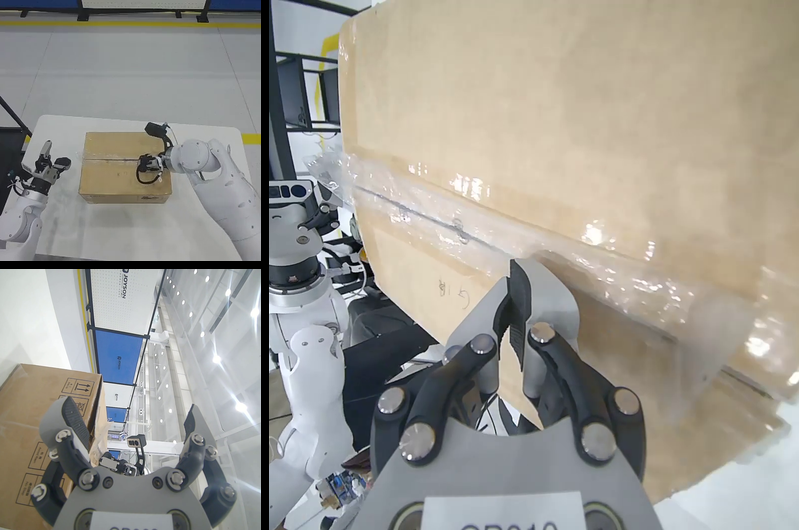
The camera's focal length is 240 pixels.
I'd like the distance from the camera to the box near <608, 125>.
(a) 16.3 cm (b) 23.0 cm (c) 8.1 cm (d) 11.5 cm
c
Depth estimate for the glossy tape near <433, 221>, please.
(a) 16.0 cm (b) 27.8 cm
a
Judging from the image, how far is the spot at pixel <614, 188> from the box near <608, 125>?
(a) 0.5 cm (b) 2.1 cm (c) 0.2 cm (d) 1.0 cm
b
From where this photo was taken, how far away is the spot at pixel <551, 59>?
(a) 14.2 cm (b) 8.4 cm (c) 5.0 cm
b
How far off is the spot at pixel <614, 188> from whoever took this picture?
(a) 13.2 cm (b) 8.8 cm (c) 5.9 cm
b
What's the distance from my viewpoint to the spot at pixel <573, 37>?
(a) 16.6 cm (b) 7.7 cm
b
how far away is the spot at pixel <557, 29> from the camera in this shot
(a) 7.9 cm (b) 3.7 cm (c) 16.6 cm (d) 1.8 cm
a
What distance is the spot at pixel <434, 64> from the camera at?
(a) 11.7 cm (b) 24.8 cm (c) 2.6 cm (d) 5.5 cm
a
